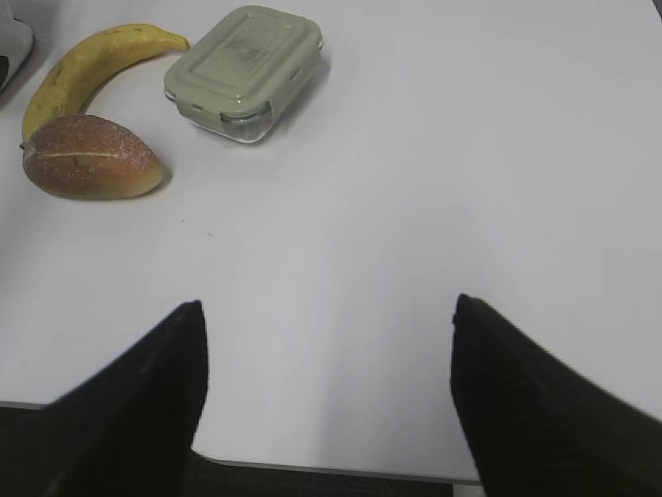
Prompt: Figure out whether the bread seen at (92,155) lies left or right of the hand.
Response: Left

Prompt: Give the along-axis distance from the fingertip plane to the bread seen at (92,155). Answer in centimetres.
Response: 29cm

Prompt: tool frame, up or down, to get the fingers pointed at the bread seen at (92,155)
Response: Down

